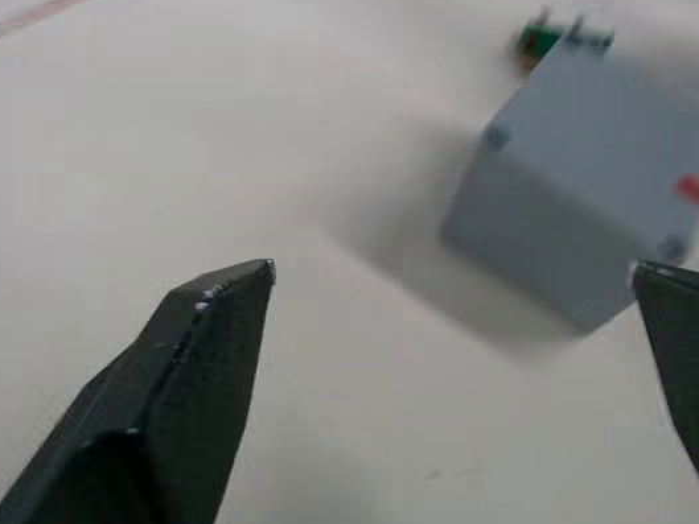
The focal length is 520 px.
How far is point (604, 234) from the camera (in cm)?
15.5
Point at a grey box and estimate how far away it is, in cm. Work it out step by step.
Position in the image: (589, 177)
Endpoints: (486, 127), (690, 246)
Size in pixels = √((690 − 486)² + (246 − 127)²) = 236 px
Real size ≈ 7.0 cm
Depth = focal length × real size ÷ size in pixels = 520 × 7.0 ÷ 236 = 15.4 cm
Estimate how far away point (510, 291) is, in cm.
19.3
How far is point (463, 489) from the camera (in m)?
0.146
